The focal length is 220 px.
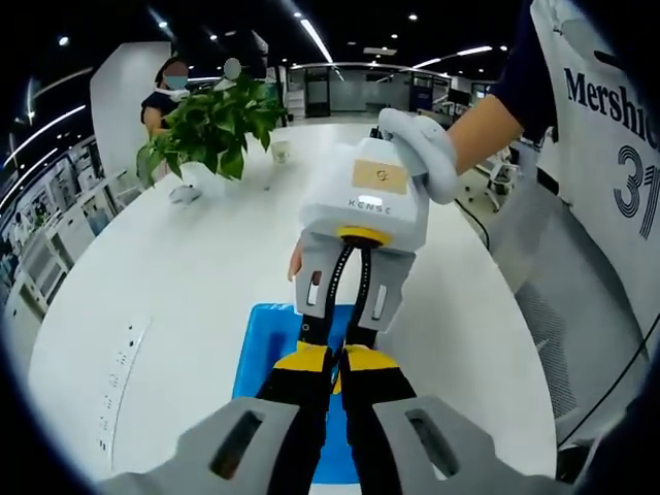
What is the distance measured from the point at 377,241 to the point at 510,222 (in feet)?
1.233

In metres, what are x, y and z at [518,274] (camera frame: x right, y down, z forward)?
(0.327, 0.046, 0.279)

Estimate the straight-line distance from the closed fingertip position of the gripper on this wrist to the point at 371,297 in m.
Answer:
0.051

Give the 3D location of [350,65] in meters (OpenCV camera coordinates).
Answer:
(0.470, -5.067, 4.431)

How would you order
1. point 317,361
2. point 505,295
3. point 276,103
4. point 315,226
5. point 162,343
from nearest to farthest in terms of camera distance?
point 317,361 → point 315,226 → point 162,343 → point 505,295 → point 276,103

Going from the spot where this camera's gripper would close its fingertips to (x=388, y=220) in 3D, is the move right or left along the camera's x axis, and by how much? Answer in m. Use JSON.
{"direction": "right", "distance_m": 0.021}

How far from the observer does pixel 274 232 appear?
399mm

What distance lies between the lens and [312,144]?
92.6 cm

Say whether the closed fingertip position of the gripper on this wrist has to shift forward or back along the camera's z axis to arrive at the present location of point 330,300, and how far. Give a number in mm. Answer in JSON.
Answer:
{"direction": "forward", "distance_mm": 43}

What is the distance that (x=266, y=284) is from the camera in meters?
0.303

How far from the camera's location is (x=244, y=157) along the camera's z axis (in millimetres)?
850

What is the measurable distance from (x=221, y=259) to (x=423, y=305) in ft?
1.082

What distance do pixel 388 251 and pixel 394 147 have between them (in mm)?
73

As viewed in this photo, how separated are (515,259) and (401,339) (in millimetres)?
271

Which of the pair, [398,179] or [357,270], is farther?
[357,270]

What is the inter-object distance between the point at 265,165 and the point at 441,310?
2.339 feet

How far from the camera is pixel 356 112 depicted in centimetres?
538.1

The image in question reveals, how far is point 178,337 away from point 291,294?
6.93 inches

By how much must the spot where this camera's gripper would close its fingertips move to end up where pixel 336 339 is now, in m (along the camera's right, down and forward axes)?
(0.000, 0.043, 0.112)

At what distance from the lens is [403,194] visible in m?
0.095

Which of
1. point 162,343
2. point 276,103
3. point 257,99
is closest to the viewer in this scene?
point 162,343

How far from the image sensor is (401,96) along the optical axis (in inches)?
191.96

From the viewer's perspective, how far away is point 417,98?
4.759 meters

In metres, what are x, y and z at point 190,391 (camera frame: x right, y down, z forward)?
(-0.165, 0.165, 0.170)

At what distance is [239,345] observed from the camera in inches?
8.88

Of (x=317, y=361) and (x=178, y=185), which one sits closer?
(x=317, y=361)

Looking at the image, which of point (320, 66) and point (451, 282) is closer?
point (451, 282)
